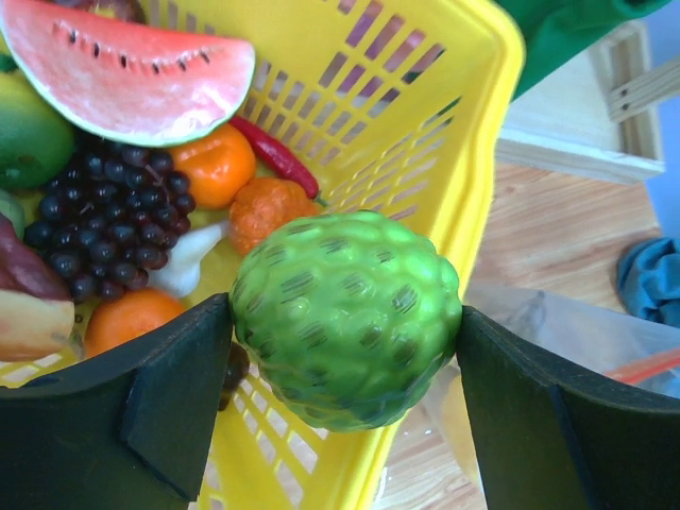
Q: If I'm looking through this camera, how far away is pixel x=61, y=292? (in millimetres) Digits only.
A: 261
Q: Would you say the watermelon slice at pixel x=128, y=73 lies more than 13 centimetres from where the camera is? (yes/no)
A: yes
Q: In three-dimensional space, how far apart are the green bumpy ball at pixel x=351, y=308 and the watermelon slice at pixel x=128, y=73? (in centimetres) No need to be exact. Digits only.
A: 25
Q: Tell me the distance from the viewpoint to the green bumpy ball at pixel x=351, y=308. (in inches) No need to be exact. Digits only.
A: 4
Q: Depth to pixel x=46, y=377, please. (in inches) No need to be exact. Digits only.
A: 3
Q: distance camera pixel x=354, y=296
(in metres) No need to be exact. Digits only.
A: 0.12
